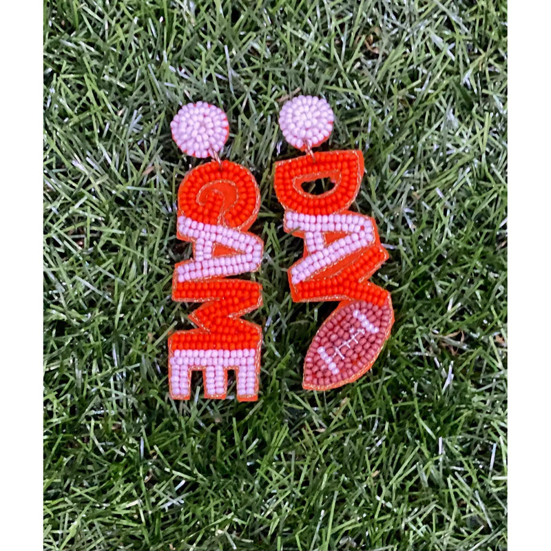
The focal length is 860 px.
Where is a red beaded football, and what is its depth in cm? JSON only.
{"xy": [347, 344], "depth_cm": 24.3}
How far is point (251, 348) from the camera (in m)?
0.243
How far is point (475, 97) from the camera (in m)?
0.248
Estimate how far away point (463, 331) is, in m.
0.249
